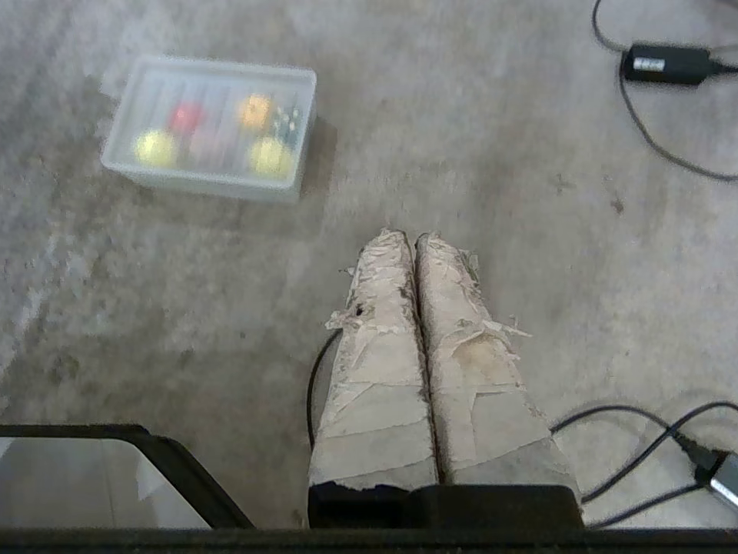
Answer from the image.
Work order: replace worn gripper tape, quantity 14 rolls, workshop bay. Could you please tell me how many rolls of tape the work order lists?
14 rolls
wondering how long the item at (x=214, y=68) is
Answer in inches. Format: JSON
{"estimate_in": 10.9}
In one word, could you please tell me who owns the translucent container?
Unknown
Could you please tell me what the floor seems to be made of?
Concrete
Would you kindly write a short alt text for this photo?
A gripper wrapped in worn, pale tape points toward a translucent container of colorful items on a gray floor, with black cables nearby.
I'm wondering whether the item at (x=214, y=68) is less wide than 10 inches. Format: JSON
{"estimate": true}
